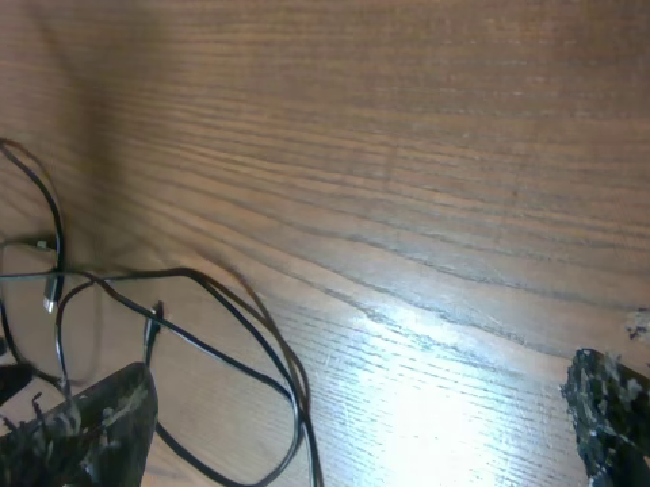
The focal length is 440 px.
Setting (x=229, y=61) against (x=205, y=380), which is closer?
(x=229, y=61)

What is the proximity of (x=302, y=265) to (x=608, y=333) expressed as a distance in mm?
171

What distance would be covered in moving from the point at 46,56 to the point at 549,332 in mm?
420

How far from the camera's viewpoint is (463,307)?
0.234 meters

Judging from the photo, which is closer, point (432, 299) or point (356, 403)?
point (432, 299)

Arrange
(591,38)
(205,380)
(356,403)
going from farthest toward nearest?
(205,380) > (356,403) > (591,38)

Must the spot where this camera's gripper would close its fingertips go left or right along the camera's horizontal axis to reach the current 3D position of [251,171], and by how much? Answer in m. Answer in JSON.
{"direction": "left", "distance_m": 0.052}

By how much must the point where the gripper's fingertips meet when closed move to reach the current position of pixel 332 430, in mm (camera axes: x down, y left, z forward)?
(90, 0, 196)

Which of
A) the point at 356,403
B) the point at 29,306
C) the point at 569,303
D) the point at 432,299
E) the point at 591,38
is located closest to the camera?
the point at 591,38

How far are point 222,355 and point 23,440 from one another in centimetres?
26.8

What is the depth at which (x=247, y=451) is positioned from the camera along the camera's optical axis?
33.4 cm

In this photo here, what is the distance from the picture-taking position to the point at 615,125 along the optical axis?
18.6 centimetres

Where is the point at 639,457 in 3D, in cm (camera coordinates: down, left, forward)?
(4.0, -5.8, 7.7)

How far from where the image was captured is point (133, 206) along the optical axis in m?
0.346

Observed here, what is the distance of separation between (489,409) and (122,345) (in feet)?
0.992

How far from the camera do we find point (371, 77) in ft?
0.776

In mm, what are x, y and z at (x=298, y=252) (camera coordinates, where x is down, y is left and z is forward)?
(5, 16, 280)

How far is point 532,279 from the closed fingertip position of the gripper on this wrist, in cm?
15.6

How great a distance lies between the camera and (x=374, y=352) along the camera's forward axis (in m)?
0.266

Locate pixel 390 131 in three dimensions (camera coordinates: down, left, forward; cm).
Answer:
(-6.1, -3.6, 23.7)

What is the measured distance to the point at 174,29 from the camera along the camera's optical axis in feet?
0.976

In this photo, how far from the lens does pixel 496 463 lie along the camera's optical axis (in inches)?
9.43

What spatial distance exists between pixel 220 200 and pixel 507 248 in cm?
18.7

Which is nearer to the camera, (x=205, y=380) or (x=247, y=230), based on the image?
(x=247, y=230)

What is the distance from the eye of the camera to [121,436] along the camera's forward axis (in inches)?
3.48

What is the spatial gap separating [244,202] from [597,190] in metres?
0.204

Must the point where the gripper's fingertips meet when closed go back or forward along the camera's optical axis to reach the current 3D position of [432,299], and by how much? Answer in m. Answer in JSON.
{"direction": "forward", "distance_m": 0.147}
